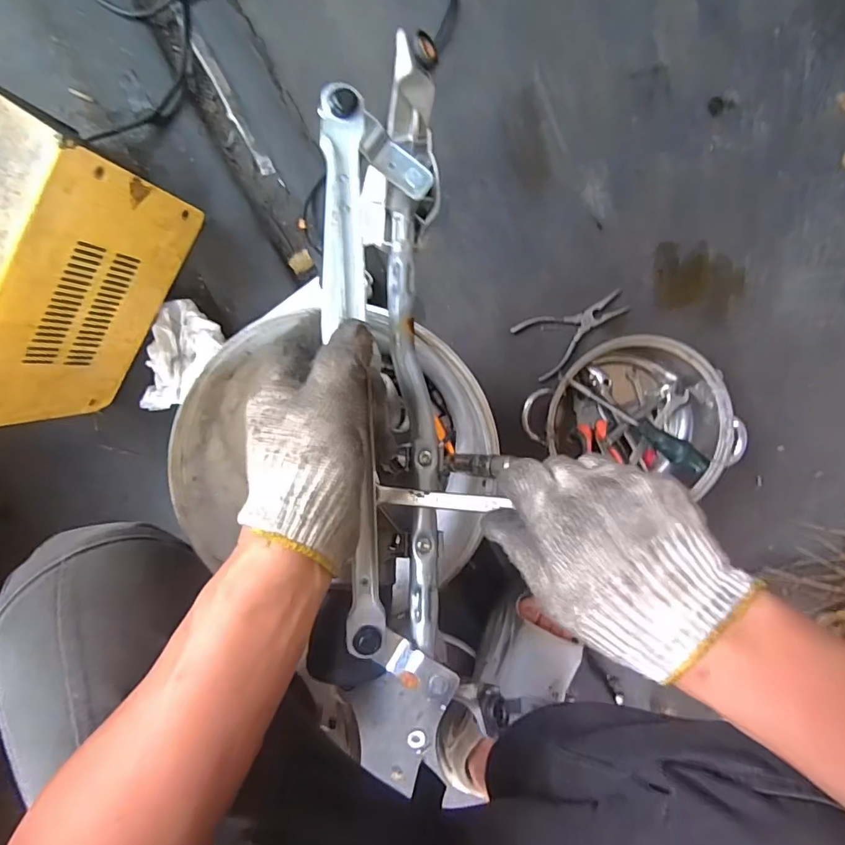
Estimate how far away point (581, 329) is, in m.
0.65
